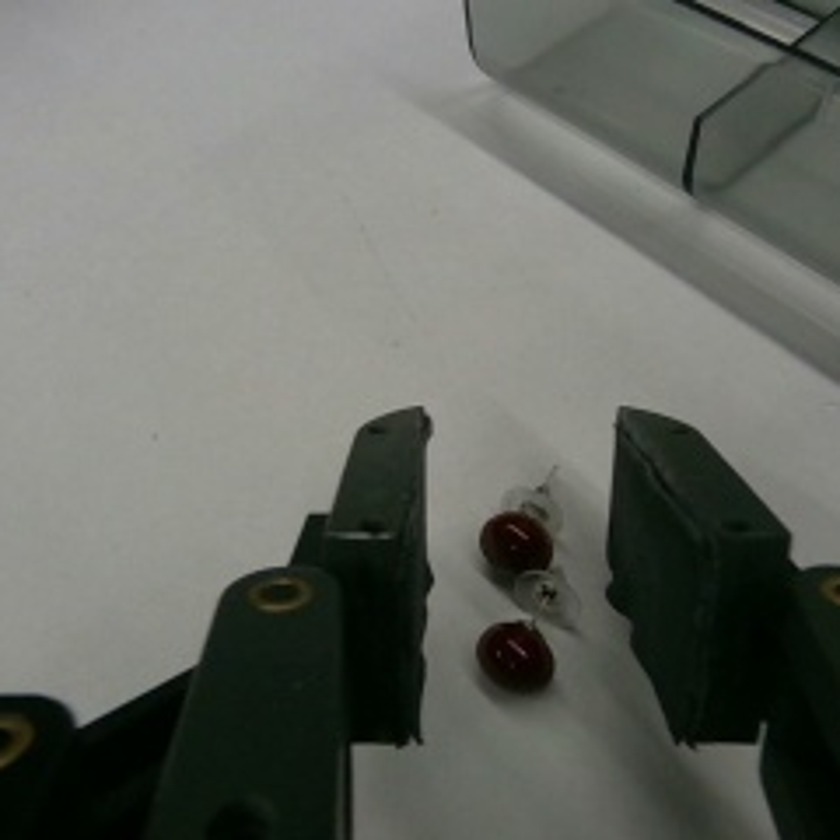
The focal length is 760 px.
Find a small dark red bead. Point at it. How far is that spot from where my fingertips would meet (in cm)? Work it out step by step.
Where the fingertips would meet: pixel (513, 478), depth ~ 11.2 cm
Small dark red bead: pixel (512, 533), depth ~ 11.5 cm
Forward = object depth - fingertip depth = 11.5 - 11.2 = 0.3 cm
Right of the fingertips ~ 0.0 cm
Down from the fingertips ~ 0.9 cm
Straight-line distance = sqrt(forward**2 + right**2 + down**2) = sqrt(0.3**2 + 0.0**2 + 0.9**2) = 0.9 cm
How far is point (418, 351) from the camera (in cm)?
14.2
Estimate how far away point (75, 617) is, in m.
0.12
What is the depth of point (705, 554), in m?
0.07
